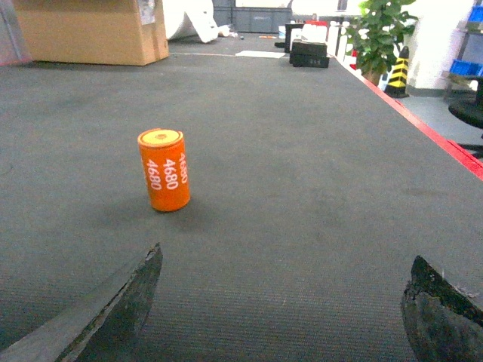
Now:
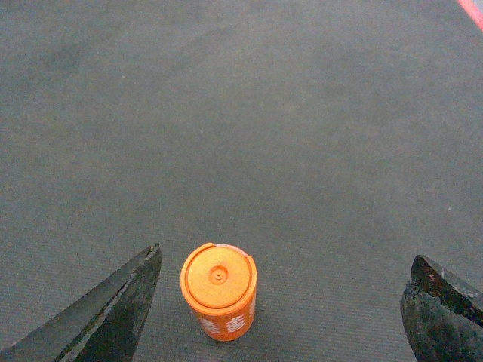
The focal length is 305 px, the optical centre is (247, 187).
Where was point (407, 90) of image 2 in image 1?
[316, 116]
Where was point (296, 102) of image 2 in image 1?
[237, 120]
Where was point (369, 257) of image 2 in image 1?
[272, 176]
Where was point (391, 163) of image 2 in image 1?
[297, 142]
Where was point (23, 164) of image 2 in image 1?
[37, 144]
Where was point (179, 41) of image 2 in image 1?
[160, 97]
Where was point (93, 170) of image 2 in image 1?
[87, 146]
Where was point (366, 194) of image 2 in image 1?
[276, 153]
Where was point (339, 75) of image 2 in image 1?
[271, 110]
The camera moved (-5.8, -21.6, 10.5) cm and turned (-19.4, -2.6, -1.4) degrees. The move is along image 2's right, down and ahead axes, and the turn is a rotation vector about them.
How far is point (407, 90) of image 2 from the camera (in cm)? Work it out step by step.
Match in image 1: (316, 116)
Lens distortion: small
With the camera's turn undone = (316, 116) rotated by (19.4, 2.6, 1.4) degrees = (346, -7)
Disparity in y = -7 - 90 = -97 px
Pixels from centre = -7 - 187 = -194 px
Depth = (focal length * move down - pixels from centre * move ahead) / disparity = (305 * (-21.6) - (-194) * 10.5) / (-97) = (-6588 - (-2037)) / (-97) = -4551 / (-97) = 46.9 cm
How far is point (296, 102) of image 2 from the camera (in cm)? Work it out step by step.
Match in image 1: (237, 120)
Lens distortion: small
With the camera's turn undone = (237, 120) rotated by (19.4, 2.6, 1.4) degrees = (254, -2)
Disparity in y = -2 - 102 = -104 px
Pixels from centre = -2 - 187 = -189 px
Depth = (focal length * move down - pixels from centre * move ahead) / disparity = (305 * (-21.6) - (-189) * 10.5) / (-104) = (-6588 - (-1984.5)) / (-104) = -4603.5 / (-104) = 44.3 cm
